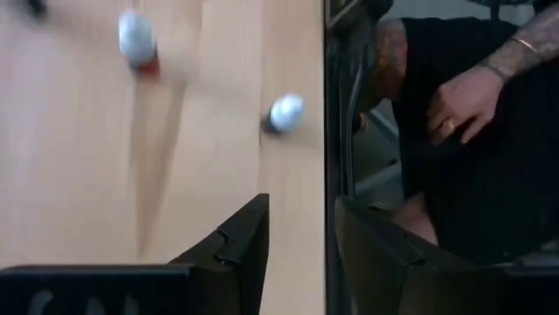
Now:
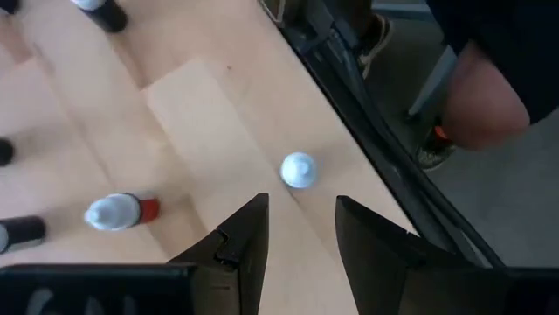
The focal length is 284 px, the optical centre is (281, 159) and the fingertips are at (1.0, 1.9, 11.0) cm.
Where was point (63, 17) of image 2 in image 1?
out of view
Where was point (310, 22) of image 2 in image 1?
[349, 39]
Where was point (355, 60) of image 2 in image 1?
[363, 81]
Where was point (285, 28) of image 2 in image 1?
[329, 31]
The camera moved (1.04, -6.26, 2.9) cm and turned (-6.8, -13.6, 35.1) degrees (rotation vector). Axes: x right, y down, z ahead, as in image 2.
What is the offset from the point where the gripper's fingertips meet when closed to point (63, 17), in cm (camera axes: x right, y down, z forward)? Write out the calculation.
Same point in image 1: out of view, so can't triangulate
Estimated depth ≈ 17.9 cm
Right of the camera ≈ -14.0 cm
Down from the camera ≈ -9.1 cm
Offset = (right, down, depth) - fingertips = (-14.0, -9.1, 17.9) - (1.0, 1.9, 11.0) = (-15.0, -11.0, 6.9) cm
Would the fingertips close on that exact spot? no
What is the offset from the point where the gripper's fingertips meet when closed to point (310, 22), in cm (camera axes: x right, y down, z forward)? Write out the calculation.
Same point in image 1: (349, 39)
Lens distortion: small
Corrected for the turn = (349, 39) rotated by (6.8, 13.6, -35.1) degrees = (322, -51)
Disparity in y = -51 - 22 = -73 px
Pixels from centre = -51 - 159 = -210 px
Depth = (focal length × move down - pixels from centre × move ahead) / disparity = (284 × (-6.26) - (-210) × 2.9) / (-73) = (-1777.84 - (-609)) / (-73) = -1168.84 / (-73) = 16.0 cm
Right of the camera = (x - centre x) × depth / focal length = (310 - 281) × 16.0 / 284 = 1.6 cm
Down from the camera = (y - centre y) × depth / focal length = (22 - 159) × 16.0 / 284 = -7.7 cm
Offset = (right, down, depth) - fingertips = (1.6, -7.7, 16.0) - (1.0, 1.9, 11.0) = (0.6, -9.6, 5.0) cm
Would the fingertips close on that exact spot? no
